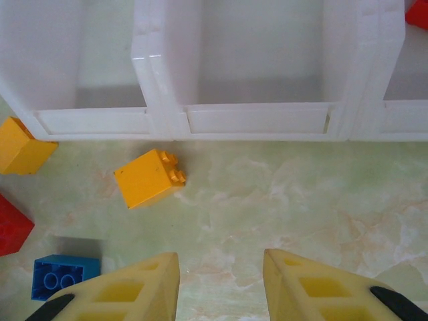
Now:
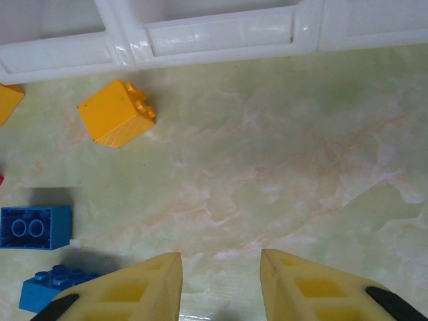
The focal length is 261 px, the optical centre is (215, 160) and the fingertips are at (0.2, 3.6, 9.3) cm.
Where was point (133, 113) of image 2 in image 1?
[168, 184]
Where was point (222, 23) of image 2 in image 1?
[259, 112]
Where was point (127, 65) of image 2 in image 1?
[164, 137]
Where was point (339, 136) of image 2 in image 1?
[363, 214]
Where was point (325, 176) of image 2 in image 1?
[348, 252]
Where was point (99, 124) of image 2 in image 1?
[134, 191]
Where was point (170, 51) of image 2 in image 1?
[207, 130]
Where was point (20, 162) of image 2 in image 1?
[51, 210]
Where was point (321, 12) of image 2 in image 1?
[356, 112]
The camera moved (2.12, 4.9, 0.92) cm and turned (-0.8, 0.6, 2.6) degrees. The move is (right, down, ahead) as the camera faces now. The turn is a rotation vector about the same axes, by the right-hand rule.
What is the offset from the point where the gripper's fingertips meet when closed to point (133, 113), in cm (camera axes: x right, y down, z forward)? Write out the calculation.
In image 1: (168, 184)
Lens distortion: small
With the camera's turn undone = (168, 184) rotated by (0.8, -0.6, -2.6) degrees = (166, 183)
Disparity in y = 183 - 113 = 70 px
Pixels from centre = 183 - 160 = 23 px
Depth = (focal length * move down - pixels from centre * move ahead) / disparity = (261 * 4.9 - 23 * 0.92) / 70 = (1278.9 - 21.16) / 70 = 1257.74 / 70 = 18.0 cm
Right of the camera = (x - centre x) * depth / focal length = (133 - 215) * 18.0 / 261 = -5.7 cm
Down from the camera = (y - centre y) * depth / focal length = (113 - 160) * 18.0 / 261 = -3.2 cm
From the fingertips = (right, down, depth) - fingertips = (-5.7, -3.2, 18.0) - (0.2, 3.6, 9.3) = (-5.9, -6.8, 8.7) cm
Between the fingers? no
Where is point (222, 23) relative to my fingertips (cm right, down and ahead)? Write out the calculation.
In image 1: (259, 112)
Lens distortion: small
With the camera's turn undone = (259, 112) rotated by (0.8, -0.6, -2.6) degrees = (254, 106)
Disparity in y = 106 - 23 = 83 px
Pixels from centre = 106 - 160 = -54 px
Depth = (focal length * move down - pixels from centre * move ahead) / disparity = (261 * 4.9 - (-54) * 0.92) / 83 = (1278.9 - (-49.68)) / 83 = 1328.58 / 83 = 16.0 cm
Right of the camera = (x - centre x) * depth / focal length = (222 - 215) * 16.0 / 261 = 0.4 cm
Down from the camera = (y - centre y) * depth / focal length = (23 - 160) * 16.0 / 261 = -8.4 cm
From the fingertips = (right, down, depth) - fingertips = (0.4, -8.4, 16.0) - (0.2, 3.6, 9.3) = (0.2, -12.0, 6.7) cm
Between the fingers? no
